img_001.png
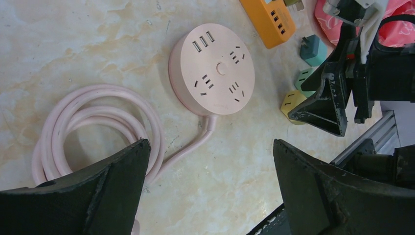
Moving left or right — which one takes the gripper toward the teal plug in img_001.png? Right
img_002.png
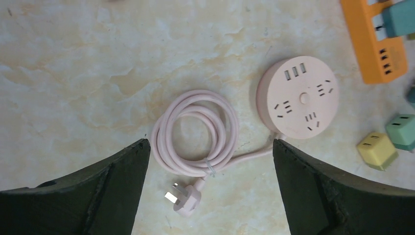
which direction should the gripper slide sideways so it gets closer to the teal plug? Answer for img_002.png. Right
